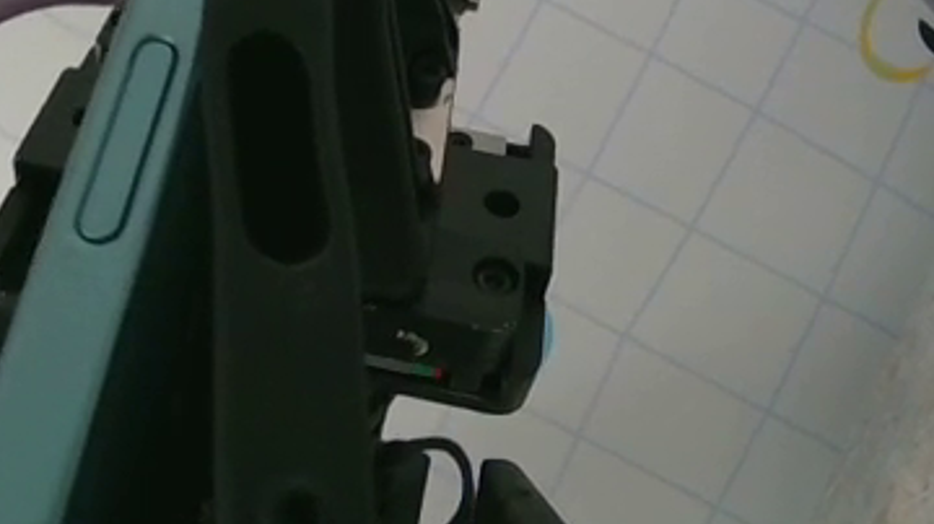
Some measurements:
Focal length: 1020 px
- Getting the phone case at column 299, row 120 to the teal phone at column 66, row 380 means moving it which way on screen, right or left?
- left
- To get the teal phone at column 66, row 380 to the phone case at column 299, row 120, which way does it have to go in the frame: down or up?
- up
